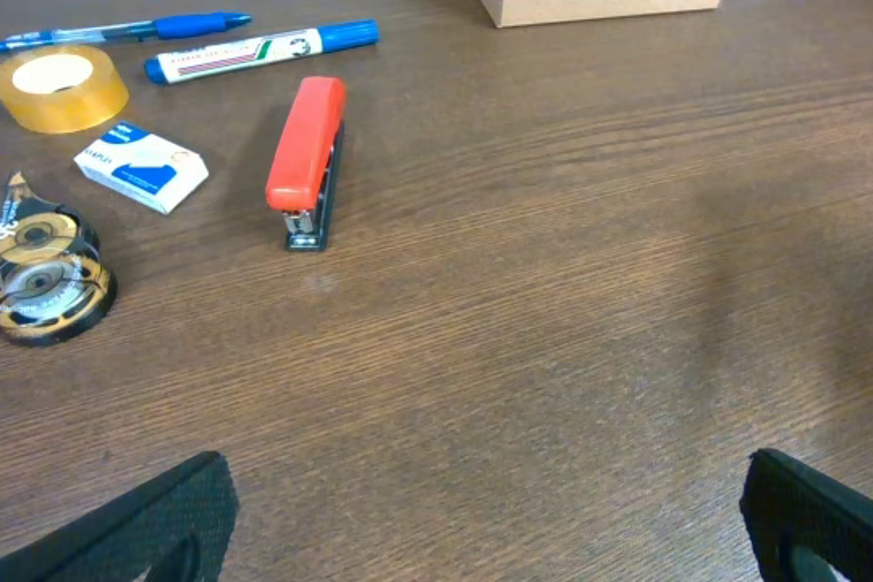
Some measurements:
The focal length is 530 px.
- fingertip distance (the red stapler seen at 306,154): 18 centimeters
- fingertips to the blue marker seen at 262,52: 32 centimeters
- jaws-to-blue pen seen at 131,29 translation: left by 23 centimeters, then up by 8 centimeters, then forward by 29 centimeters
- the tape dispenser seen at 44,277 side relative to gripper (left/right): left
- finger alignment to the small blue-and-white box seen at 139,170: left by 17 centimeters, then up by 2 centimeters
